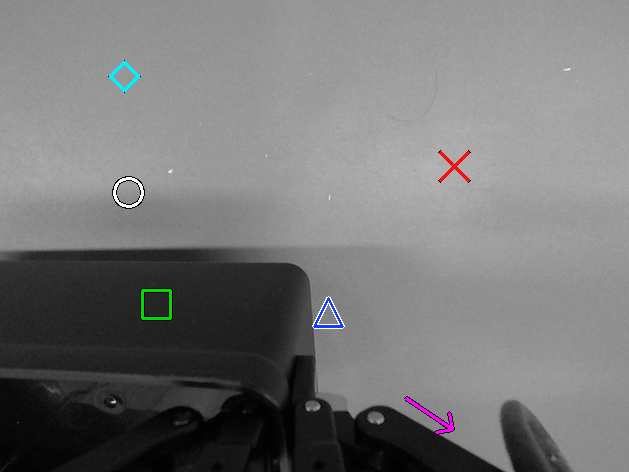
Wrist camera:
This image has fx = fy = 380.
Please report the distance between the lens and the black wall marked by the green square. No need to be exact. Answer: Around 6 inches.
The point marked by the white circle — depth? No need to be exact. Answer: Around 13 inches.
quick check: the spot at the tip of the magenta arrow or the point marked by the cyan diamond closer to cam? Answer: The point marked by the cyan diamond.
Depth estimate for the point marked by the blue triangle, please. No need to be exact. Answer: Around 14 inches.
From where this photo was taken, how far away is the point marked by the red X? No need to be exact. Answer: Around 13 inches.
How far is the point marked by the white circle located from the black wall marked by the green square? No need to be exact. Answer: Around 8 inches.
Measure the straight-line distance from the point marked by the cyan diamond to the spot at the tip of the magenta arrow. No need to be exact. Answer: Around 17 inches.
